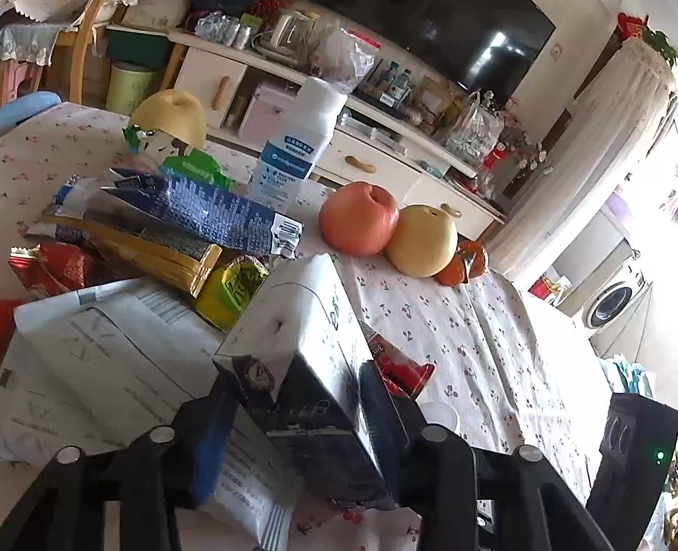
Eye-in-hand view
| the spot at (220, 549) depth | 108 millimetres. |
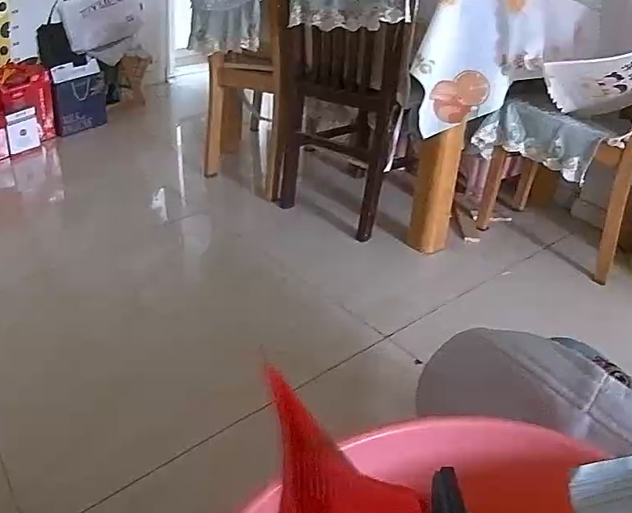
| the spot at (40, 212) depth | 1619 millimetres. |
